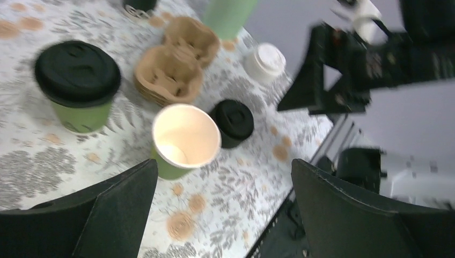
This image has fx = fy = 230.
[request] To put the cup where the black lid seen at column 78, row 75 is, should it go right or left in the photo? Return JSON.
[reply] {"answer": "left"}
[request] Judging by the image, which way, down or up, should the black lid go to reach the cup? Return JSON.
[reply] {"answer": "down"}
